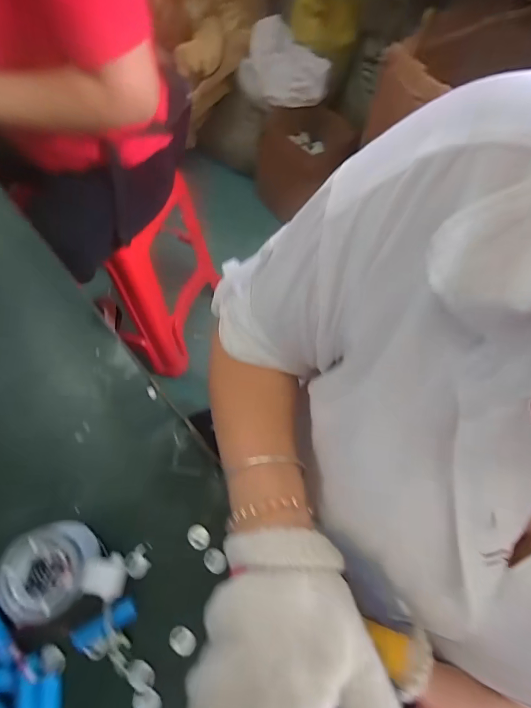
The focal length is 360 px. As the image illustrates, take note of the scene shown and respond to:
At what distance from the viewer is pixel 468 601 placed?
0.195 m

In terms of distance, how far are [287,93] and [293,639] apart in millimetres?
1439

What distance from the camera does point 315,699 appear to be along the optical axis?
6.65 inches

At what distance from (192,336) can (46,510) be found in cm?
93.9

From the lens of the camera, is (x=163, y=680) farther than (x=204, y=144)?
No

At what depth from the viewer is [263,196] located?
1357 millimetres

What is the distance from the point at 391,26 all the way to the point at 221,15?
0.743m

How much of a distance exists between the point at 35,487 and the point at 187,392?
0.806 meters

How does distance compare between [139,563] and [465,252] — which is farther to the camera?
[139,563]

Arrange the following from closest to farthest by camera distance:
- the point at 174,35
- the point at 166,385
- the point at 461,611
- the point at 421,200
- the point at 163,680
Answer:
the point at 421,200, the point at 461,611, the point at 163,680, the point at 166,385, the point at 174,35

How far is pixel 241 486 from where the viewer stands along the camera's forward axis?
0.844 feet

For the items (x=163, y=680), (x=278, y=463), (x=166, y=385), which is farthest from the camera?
(x=166, y=385)

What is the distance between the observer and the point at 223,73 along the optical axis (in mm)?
1463

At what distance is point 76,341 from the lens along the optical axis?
2.560ft

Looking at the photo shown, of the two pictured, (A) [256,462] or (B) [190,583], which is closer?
(A) [256,462]

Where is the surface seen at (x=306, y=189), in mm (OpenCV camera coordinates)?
(148, -592, 1296)

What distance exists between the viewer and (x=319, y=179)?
1269 mm

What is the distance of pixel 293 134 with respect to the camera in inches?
51.81

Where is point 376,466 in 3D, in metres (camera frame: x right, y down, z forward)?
(0.063, 0.064, 0.205)

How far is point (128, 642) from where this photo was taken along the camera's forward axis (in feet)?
0.946

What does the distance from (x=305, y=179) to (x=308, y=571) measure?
1.301 meters

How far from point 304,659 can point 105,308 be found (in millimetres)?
915

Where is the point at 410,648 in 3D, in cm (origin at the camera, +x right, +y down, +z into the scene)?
(8.8, 18.0, 21.9)
